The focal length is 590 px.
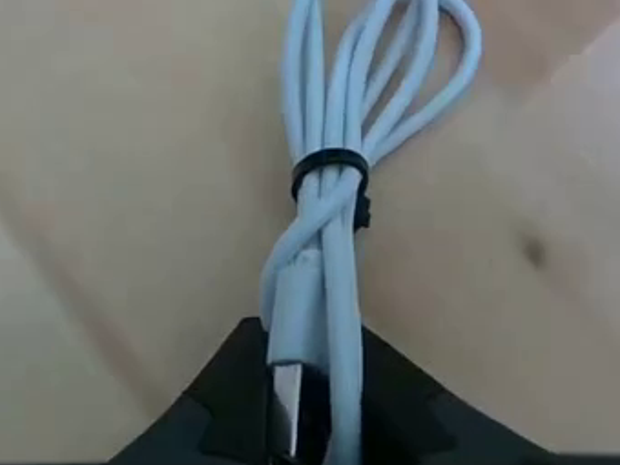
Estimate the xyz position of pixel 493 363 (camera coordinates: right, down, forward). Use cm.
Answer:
(2.9, 2.1, 10.0)

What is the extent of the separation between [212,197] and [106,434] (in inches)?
1.71

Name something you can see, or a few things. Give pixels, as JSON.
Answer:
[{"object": "white cable", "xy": [330, 274]}]

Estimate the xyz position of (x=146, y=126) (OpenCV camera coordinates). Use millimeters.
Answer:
(-29, -19, 103)

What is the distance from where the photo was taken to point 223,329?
9.7 centimetres

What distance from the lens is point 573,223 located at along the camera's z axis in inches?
4.13

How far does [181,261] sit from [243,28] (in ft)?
0.14

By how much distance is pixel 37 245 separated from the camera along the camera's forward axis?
0.10 m

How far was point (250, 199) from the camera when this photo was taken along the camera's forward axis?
0.10 m

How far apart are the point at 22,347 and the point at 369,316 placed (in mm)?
59

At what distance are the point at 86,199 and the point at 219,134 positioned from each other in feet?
0.09

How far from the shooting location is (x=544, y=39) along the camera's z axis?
0.364ft

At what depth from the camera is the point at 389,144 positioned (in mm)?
103

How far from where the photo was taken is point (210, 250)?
0.10 metres

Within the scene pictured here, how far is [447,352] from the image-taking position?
0.10m
